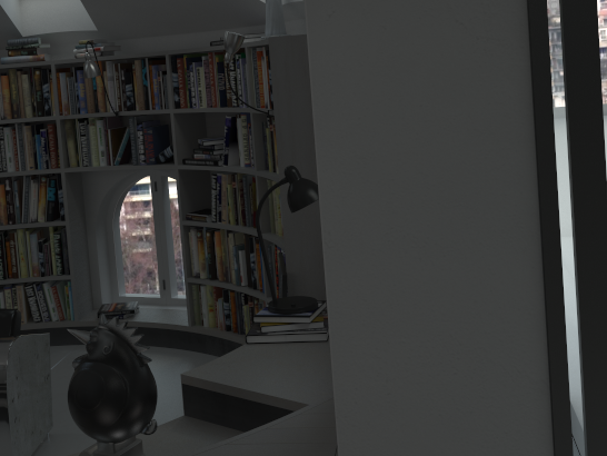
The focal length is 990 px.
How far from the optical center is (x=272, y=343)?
443 centimetres

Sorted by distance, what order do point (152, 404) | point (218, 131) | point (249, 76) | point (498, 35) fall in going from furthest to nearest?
point (218, 131) > point (249, 76) > point (152, 404) > point (498, 35)

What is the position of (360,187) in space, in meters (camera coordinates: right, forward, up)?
(0.14, 2.41, 0.10)

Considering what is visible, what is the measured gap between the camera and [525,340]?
2436 mm

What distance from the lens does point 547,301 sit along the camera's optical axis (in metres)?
2.40

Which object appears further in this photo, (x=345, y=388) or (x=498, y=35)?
(x=345, y=388)

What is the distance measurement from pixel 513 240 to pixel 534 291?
133 mm

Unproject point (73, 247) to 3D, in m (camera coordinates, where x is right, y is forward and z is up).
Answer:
(-1.66, 7.10, -0.14)

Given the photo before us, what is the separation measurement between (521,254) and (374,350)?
432mm

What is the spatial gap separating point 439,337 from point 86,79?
492cm

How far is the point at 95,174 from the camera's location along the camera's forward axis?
729cm

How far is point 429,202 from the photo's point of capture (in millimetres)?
2402

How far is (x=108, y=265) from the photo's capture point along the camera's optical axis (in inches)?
297

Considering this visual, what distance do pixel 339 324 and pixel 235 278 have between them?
3.98m

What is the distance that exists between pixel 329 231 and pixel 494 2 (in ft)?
2.22

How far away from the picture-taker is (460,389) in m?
2.48

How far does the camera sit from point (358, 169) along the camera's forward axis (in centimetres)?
241

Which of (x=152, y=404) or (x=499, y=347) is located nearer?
(x=499, y=347)

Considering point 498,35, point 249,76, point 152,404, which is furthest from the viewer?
point 249,76

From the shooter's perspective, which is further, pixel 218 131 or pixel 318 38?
pixel 218 131

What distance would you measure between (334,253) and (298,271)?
2621 millimetres

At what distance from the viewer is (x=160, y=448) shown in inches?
149

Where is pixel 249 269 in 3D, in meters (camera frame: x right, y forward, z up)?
(-0.34, 6.27, -0.26)
